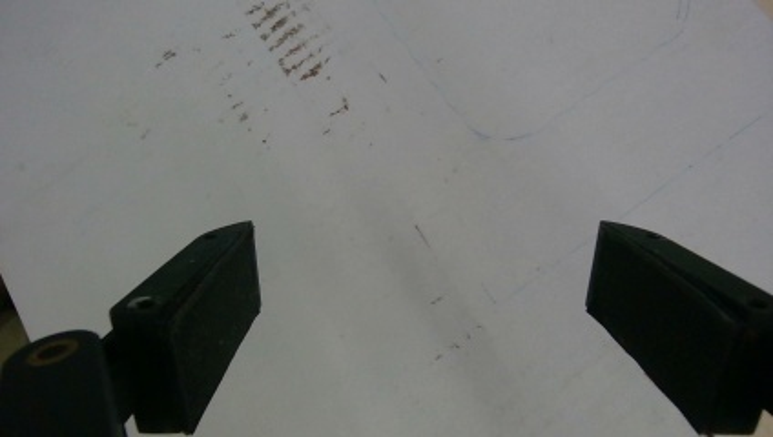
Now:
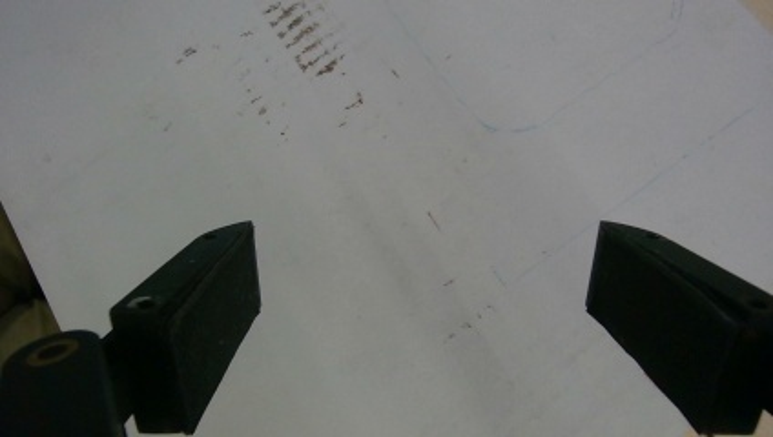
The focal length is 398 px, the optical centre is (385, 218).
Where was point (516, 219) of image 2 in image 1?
[509, 233]
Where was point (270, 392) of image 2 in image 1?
[248, 414]
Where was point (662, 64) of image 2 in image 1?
[667, 67]
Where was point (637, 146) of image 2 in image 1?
[639, 155]
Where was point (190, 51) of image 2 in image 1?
[169, 55]
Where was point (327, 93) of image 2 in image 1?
[311, 99]
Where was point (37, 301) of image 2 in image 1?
[12, 314]
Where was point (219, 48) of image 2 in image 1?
[200, 51]
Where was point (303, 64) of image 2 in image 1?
[287, 68]
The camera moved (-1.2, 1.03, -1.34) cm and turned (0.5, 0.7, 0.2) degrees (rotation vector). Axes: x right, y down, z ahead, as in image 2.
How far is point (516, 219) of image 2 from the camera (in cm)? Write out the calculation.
Match in image 1: (509, 233)
Lens distortion: small
Without the rotation = (509, 233) rotated by (-0.5, -0.7, -0.2) degrees = (504, 236)
Parallax in y = 236 - 219 = 17 px
Pixels from centre = 236 - 218 = 18 px
Depth = (focal length * move down - pixels from centre * move ahead) / parallax = (398 * 1.03 - 18 * (-1.34)) / 17 = (409.94 - (-24.12)) / 17 = 434.06 / 17 = 25.5 cm
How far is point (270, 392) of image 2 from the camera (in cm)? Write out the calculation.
Match in image 1: (248, 414)
Lens distortion: small
Without the rotation = (248, 414) rotated by (-0.5, -0.7, -0.2) degrees = (243, 420)
Parallax in y = 420 - 392 = 28 px
Pixels from centre = 420 - 218 = 202 px
Depth = (focal length * move down - pixels from centre * move ahead) / parallax = (398 * 1.03 - 202 * (-1.34)) / 28 = (409.94 - (-270.68)) / 28 = 680.62 / 28 = 24.3 cm
